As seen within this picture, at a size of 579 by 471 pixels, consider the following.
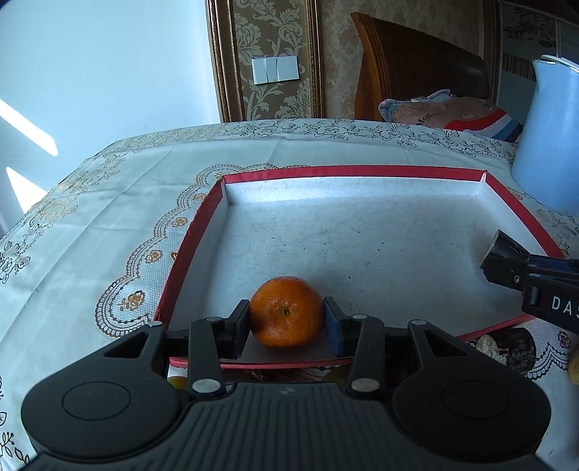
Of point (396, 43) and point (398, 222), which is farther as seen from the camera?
point (396, 43)

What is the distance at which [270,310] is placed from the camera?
5.22 inches

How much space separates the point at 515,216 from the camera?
0.697ft

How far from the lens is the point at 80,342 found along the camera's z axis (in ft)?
0.519

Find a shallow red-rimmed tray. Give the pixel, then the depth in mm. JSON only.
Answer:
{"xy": [188, 261], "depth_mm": 190}

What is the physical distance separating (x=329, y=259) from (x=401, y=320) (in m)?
0.076

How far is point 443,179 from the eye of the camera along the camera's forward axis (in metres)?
0.266

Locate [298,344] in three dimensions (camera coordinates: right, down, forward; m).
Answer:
(0.006, 0.052, 0.129)

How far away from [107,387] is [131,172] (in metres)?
0.440

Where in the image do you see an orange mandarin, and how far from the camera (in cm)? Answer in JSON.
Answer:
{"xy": [286, 312], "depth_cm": 13.1}

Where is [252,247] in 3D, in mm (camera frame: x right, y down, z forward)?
(-29, 6, 232)

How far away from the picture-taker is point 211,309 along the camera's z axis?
18.4 centimetres

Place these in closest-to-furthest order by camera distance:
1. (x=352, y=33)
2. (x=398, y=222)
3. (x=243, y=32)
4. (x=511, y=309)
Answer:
(x=511, y=309) → (x=398, y=222) → (x=243, y=32) → (x=352, y=33)

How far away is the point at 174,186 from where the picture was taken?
0.337 metres

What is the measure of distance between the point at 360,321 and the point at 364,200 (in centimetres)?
19.2

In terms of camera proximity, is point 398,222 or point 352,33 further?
point 352,33

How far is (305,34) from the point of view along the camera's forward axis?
758 millimetres

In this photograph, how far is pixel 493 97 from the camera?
1982 millimetres

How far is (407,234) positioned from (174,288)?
19.9 cm
